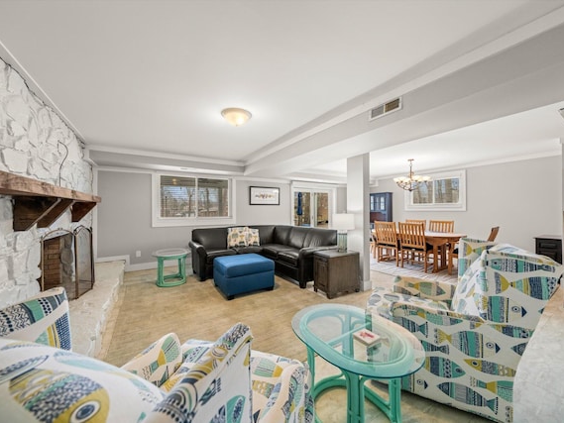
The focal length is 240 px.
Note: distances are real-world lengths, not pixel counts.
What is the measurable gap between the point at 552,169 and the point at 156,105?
6968 millimetres

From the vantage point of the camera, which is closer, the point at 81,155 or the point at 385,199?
the point at 81,155

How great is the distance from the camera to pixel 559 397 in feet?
5.22

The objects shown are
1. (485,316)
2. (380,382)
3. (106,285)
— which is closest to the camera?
(485,316)

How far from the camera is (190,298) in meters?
3.22

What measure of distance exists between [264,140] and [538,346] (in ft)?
12.4

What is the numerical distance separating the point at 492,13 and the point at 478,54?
29cm

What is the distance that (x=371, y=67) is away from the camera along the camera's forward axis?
1.84m

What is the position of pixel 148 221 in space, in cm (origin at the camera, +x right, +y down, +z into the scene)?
(-276, 20, 476)

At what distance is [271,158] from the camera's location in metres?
4.15

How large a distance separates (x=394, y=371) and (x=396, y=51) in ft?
6.48

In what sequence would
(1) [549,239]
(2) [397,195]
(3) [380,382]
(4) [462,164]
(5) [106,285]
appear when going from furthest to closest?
1. (2) [397,195]
2. (4) [462,164]
3. (1) [549,239]
4. (5) [106,285]
5. (3) [380,382]

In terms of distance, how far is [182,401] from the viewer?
16.1 inches

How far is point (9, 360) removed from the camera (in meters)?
0.43

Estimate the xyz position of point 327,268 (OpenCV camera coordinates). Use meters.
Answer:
(0.63, 0.80, 3.29)

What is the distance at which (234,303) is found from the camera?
308cm

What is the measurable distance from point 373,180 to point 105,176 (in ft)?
23.6

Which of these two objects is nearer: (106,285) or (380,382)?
(380,382)

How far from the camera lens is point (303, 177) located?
6.28 m

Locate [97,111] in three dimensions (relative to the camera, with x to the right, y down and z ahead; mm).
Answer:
(-2015, -1093, 2507)

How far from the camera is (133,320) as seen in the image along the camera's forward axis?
2580mm

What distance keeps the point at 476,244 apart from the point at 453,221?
435cm

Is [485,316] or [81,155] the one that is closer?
[485,316]
